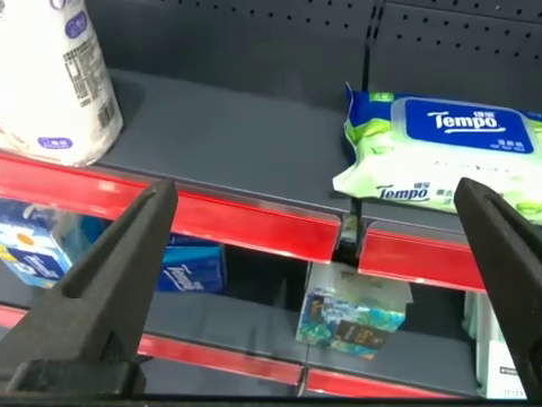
**Pixel (x=105, y=109) vs pixel (x=497, y=243): is the first one farther from the camera? Return a boolean.**
True

**Pixel (x=245, y=197) vs pixel (x=471, y=40): is the first one farther from the camera? Return a boolean.**
False

**Pixel (x=251, y=69) vs pixel (x=220, y=231): is the first one farther from the camera? Return a boolean.**
True

